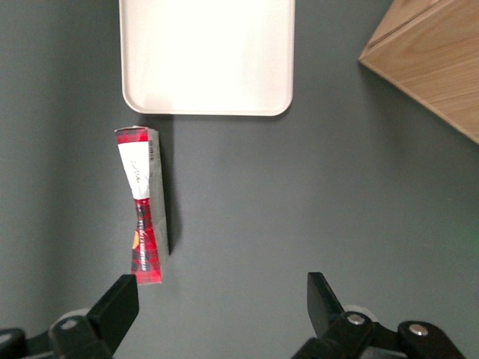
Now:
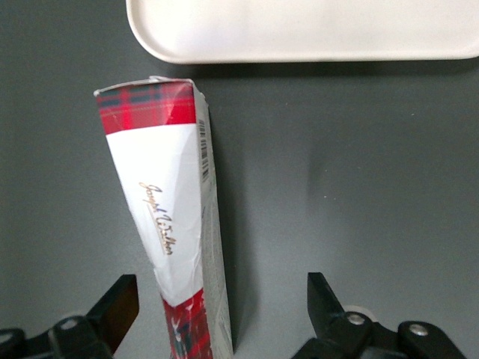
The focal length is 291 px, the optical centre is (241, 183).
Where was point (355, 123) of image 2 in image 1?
[226, 141]
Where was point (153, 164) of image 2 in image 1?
[133, 154]
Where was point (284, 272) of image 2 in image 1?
[194, 212]
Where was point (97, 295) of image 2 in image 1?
[101, 222]
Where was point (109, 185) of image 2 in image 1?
[110, 167]
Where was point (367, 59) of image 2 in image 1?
[229, 114]
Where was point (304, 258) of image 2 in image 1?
[204, 205]
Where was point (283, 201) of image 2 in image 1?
[193, 177]
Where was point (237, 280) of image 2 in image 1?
[172, 215]
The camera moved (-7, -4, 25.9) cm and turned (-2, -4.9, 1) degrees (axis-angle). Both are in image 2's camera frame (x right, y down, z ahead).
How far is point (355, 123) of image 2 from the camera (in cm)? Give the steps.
In image 1: (226, 141)
Lens distortion: small
Without the rotation = (226, 141) rotated by (2, 4.9, -1) degrees = (250, 131)
Parallax in x = 250 - 355 = -105 px
Pixels from centre = 250 - 241 = 9 px
Depth = (focal length × move right - pixels from centre × move ahead) / parallax = (291 × (-7) - 9 × 25.9) / (-105) = (-2037 - 233.1) / (-105) = -2270.1 / (-105) = 21.6 cm
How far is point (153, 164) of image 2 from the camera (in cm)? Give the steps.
In image 1: (133, 154)
Lens distortion: small
Without the rotation = (133, 154) rotated by (2, 4.9, -1) degrees = (160, 146)
Parallax in y = 146 - 164 = -18 px
Pixels from centre = 146 - 183 = -37 px
Depth = (focal length × move down - pixels from centre × move ahead) / parallax = (291 × (-4) - (-37) × 25.9) / (-18) = (-1164 - (-958.3)) / (-18) = -205.7 / (-18) = 11.4 cm
